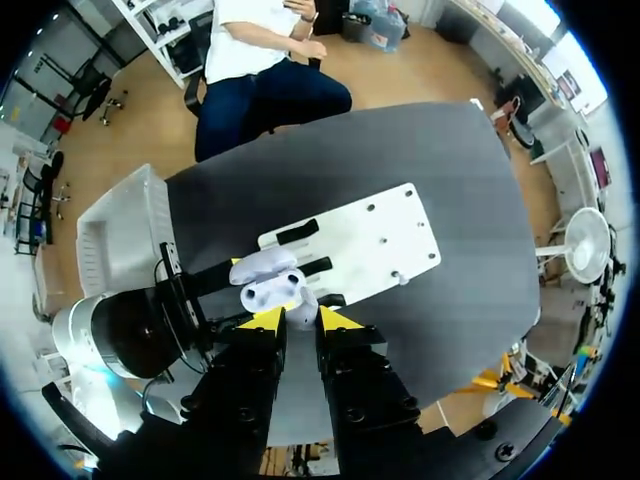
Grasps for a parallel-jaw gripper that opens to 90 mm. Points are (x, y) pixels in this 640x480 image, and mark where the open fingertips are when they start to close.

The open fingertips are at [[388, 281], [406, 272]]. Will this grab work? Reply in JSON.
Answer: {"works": true}

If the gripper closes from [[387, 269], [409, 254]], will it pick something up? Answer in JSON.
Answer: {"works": false, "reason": "misses"}

